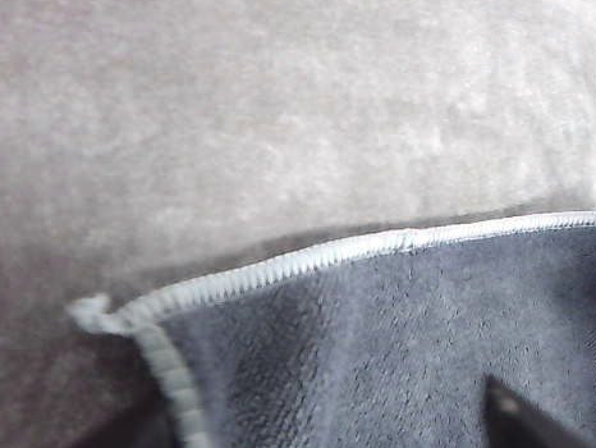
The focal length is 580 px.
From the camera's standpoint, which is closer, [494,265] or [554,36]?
[494,265]

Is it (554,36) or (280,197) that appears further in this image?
(554,36)

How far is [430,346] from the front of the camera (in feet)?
0.624

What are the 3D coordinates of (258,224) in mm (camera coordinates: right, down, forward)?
(-10, 0, 153)

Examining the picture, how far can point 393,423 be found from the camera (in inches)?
6.85

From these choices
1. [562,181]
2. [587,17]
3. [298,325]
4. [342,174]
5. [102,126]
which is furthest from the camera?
[587,17]

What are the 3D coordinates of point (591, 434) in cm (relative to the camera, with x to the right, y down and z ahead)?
(13.3, 9.5, 25.2)

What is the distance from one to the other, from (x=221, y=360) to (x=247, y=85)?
0.072 metres

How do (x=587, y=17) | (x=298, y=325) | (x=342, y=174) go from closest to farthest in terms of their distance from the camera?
(x=298, y=325) < (x=342, y=174) < (x=587, y=17)

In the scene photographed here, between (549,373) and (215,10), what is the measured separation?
0.191m

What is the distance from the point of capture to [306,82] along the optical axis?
170 millimetres

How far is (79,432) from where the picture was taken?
11.8cm

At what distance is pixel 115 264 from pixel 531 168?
0.616 feet

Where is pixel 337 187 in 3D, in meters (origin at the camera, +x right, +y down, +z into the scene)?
(0.012, -0.011, 0.173)

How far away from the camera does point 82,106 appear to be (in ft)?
0.421

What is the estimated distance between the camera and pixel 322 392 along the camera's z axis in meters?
0.157

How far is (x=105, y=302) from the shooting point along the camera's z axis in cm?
12.5

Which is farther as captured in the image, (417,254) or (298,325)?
(417,254)

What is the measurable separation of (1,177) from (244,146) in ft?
0.190

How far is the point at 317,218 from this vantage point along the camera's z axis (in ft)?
0.545

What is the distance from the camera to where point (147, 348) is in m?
0.129

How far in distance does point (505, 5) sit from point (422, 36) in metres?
0.066

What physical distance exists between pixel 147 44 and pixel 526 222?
0.168 metres
